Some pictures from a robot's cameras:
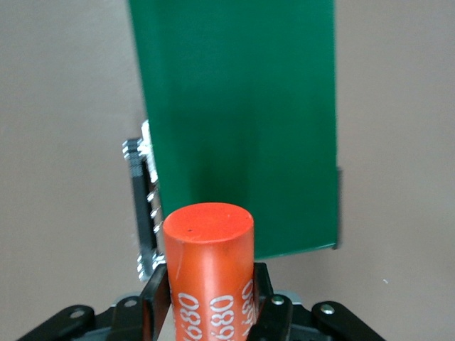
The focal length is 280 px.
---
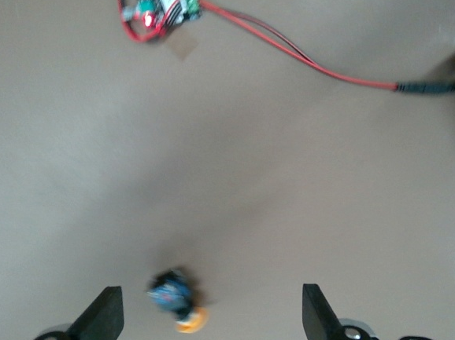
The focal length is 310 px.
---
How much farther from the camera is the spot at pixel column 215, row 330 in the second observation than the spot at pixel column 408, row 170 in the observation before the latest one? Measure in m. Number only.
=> 0.110
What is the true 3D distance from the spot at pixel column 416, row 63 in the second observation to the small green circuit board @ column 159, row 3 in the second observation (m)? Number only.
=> 0.230
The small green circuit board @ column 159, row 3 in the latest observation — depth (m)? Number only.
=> 0.252
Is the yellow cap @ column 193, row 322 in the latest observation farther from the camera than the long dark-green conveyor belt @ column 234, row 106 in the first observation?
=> yes
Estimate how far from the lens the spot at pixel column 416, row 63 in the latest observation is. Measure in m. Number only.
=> 0.270
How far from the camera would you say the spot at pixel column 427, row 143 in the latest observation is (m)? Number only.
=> 0.299
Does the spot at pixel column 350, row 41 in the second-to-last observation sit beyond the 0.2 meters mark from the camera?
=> yes
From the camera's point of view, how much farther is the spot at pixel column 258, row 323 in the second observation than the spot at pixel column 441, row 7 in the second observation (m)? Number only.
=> 0.166
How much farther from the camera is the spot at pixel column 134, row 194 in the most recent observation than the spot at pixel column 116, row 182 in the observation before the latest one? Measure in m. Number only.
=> 0.060
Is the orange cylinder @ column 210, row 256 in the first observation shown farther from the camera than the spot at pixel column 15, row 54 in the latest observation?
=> no
